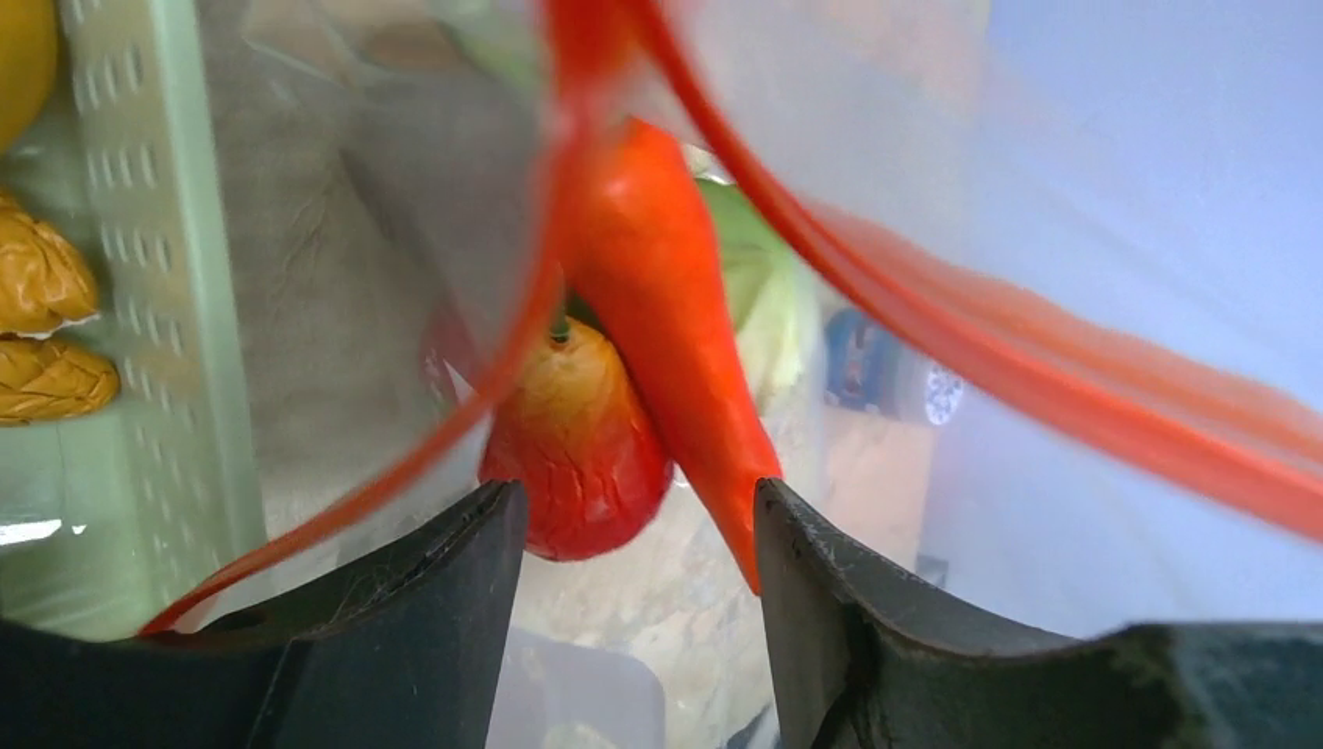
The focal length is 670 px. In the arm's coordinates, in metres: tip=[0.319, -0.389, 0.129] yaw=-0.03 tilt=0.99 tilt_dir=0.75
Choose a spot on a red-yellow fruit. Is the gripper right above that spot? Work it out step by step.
Red-yellow fruit: pixel (574, 453)
Going straight down, the gripper lands at: (558, 460)
Offset right in the image ≈ 0.003 m
Offset up in the image ≈ 0.002 m
Image right, in the arm's axes = (cos(yaw), sin(yaw)) = (cos(-0.03), sin(-0.03)) = (1.000, -0.030)
Image up, in the arm's axes = (-sin(yaw), cos(yaw)) = (0.030, 1.000)
Move = offset right × image right + offset up × image up = 0.003 × (1.000, -0.030) + 0.002 × (0.030, 1.000) = (0.003, 0.002) m
Goal = tip + move = (0.319, -0.389) + (0.003, 0.002) = (0.322, -0.387) m
Distance to move = √(0.003² + 0.002²) = 0.004 m
Lined up (within 0.02 m)? 0.004 < 0.02, so yes
